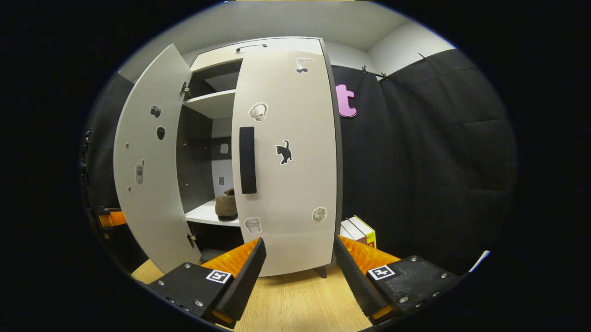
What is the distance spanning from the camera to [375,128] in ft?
2.973

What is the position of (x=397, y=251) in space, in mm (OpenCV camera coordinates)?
(771, 707, 755)

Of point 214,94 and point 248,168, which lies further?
point 214,94

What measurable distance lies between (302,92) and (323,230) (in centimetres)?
43.5

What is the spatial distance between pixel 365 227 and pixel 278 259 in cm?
31.2

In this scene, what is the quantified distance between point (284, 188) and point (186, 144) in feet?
1.333

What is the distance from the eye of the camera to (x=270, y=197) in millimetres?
338

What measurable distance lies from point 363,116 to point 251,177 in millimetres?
937

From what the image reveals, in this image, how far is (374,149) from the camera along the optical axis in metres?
0.901

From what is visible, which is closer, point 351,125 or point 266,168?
point 266,168

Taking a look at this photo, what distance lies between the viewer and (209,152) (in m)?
0.614

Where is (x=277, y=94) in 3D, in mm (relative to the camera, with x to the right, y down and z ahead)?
(-48, -219, 330)

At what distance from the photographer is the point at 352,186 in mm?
890

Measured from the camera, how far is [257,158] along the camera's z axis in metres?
0.326

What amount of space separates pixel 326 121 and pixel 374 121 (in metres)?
0.773

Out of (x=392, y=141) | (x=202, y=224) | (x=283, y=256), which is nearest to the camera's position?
(x=283, y=256)

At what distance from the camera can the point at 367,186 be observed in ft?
2.933

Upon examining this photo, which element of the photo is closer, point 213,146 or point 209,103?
point 209,103

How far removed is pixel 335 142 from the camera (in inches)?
14.57

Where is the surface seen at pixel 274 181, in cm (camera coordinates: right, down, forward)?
(-5.1, 3.2, 33.8)

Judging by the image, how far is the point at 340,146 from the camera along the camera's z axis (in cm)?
37.2

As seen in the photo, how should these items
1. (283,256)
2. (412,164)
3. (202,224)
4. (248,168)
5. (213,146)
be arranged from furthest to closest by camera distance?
(412,164) → (213,146) → (202,224) → (283,256) → (248,168)

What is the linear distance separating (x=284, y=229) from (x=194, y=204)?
375 millimetres
